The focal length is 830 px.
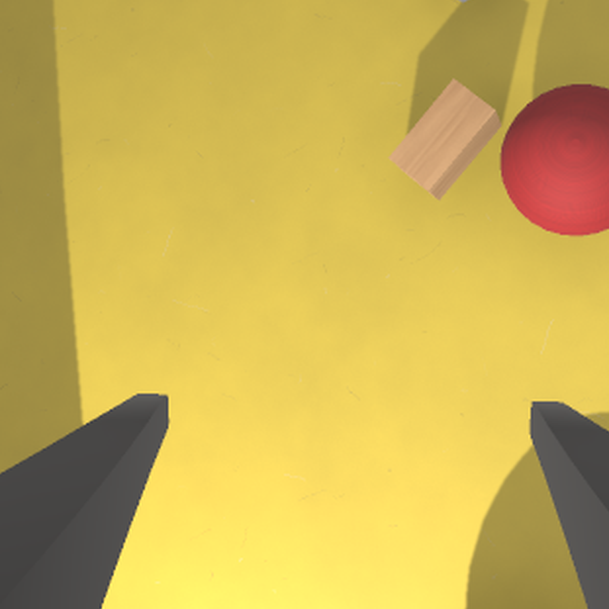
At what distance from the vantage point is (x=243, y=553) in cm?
44.0

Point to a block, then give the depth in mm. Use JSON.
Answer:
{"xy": [447, 140], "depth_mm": 386}

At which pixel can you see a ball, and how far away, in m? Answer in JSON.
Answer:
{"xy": [578, 159], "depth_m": 0.331}

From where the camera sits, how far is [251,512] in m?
0.440

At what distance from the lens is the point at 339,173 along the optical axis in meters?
0.433

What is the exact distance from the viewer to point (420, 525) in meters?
0.411

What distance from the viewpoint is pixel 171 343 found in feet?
1.507

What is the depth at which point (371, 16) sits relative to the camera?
43.1cm
